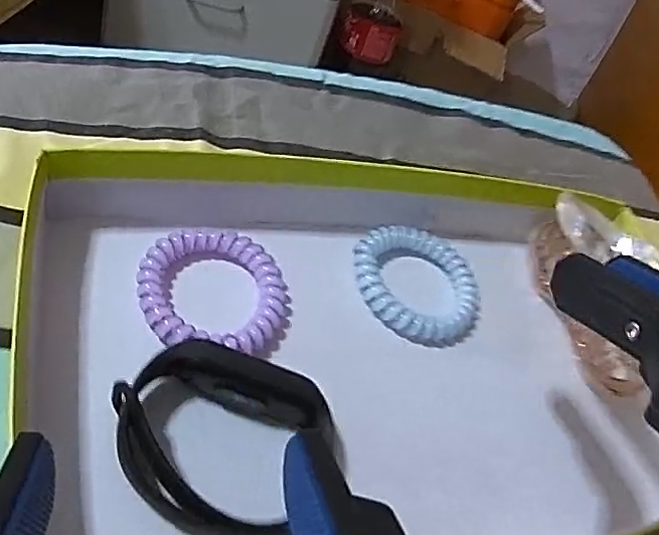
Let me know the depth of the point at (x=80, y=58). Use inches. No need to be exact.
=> Approximately 11 in.
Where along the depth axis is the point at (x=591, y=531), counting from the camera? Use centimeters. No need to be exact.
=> Close to 21 cm.
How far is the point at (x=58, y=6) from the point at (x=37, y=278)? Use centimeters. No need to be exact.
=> About 102 cm apart.
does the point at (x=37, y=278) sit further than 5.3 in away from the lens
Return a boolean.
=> true
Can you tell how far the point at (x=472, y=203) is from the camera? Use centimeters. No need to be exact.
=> 27 cm, roughly.
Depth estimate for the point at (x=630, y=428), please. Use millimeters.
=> Around 250 mm.
